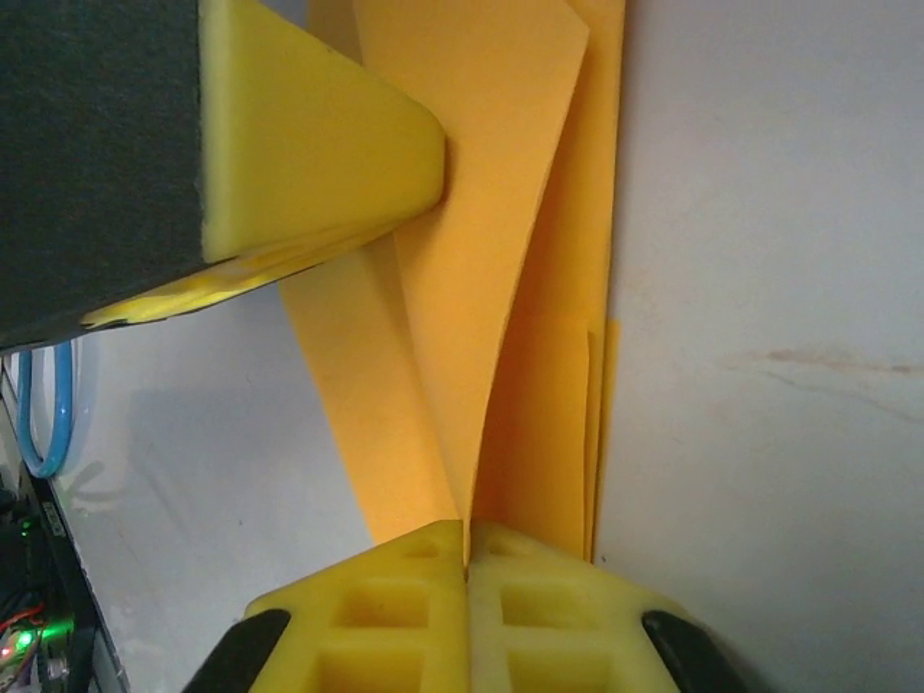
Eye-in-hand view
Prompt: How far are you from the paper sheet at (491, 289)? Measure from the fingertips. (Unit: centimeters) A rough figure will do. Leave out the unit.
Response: 4

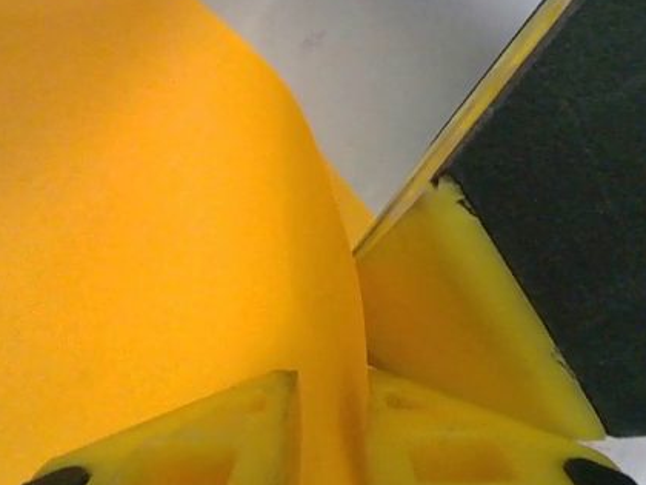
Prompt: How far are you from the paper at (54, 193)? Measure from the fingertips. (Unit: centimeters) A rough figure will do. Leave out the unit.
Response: 6

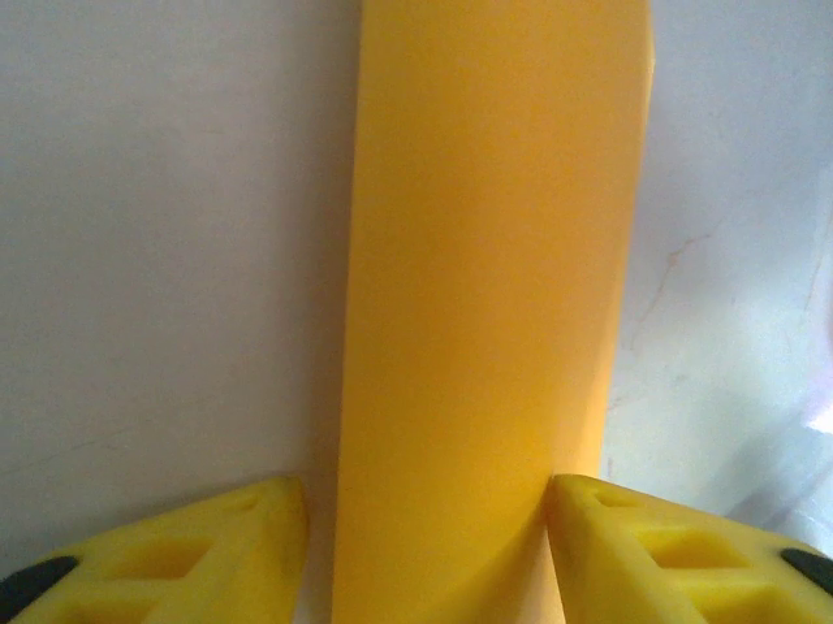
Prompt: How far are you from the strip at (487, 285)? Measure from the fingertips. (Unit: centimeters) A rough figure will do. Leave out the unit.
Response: 4

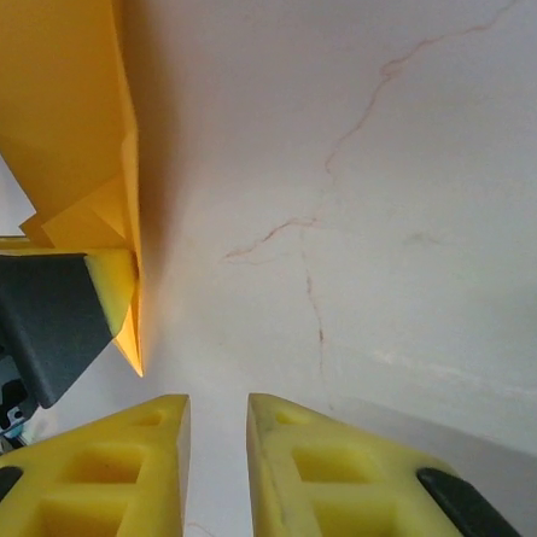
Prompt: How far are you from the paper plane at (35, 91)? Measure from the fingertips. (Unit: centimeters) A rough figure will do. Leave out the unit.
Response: 16

